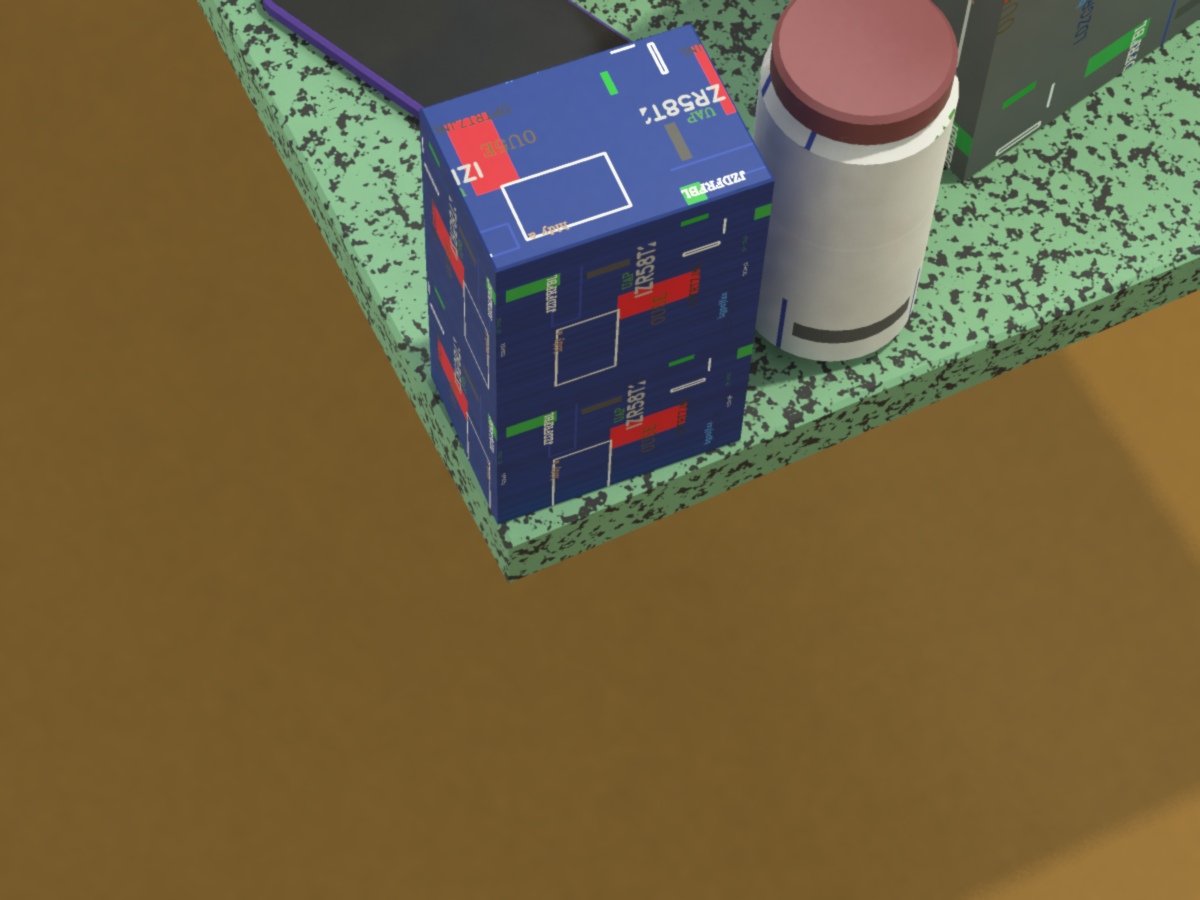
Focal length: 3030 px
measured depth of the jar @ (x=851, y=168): 964 millimeters
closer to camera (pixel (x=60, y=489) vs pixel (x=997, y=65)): pixel (x=997, y=65)
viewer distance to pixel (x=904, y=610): 1908 millimeters
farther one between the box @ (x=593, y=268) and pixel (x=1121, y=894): pixel (x=1121, y=894)
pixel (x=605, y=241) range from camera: 909 millimeters
